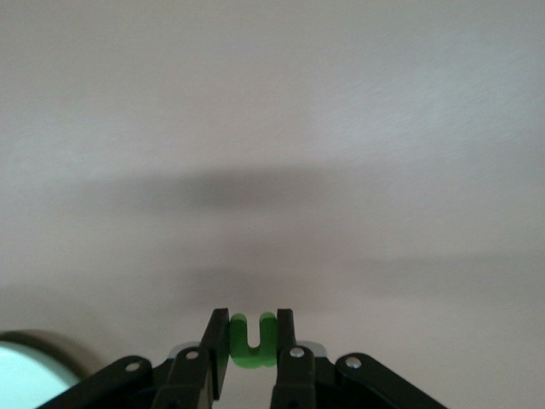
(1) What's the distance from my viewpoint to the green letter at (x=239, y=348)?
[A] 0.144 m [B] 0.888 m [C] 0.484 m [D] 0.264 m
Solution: A
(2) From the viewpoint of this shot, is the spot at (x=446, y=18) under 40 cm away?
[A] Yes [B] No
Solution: A
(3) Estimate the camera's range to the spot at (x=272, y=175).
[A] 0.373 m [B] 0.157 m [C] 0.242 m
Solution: C
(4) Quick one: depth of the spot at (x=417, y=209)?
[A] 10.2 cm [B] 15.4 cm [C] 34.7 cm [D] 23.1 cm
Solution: D
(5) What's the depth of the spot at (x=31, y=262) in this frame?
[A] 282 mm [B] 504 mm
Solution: A
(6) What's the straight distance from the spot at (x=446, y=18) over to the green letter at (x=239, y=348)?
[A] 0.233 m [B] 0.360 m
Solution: A
